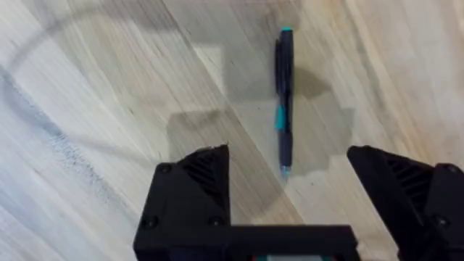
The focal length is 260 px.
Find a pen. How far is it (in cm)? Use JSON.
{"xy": [284, 43], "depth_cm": 23.0}
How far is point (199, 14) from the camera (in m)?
0.223
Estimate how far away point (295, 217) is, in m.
0.294
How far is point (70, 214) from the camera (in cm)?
25.9
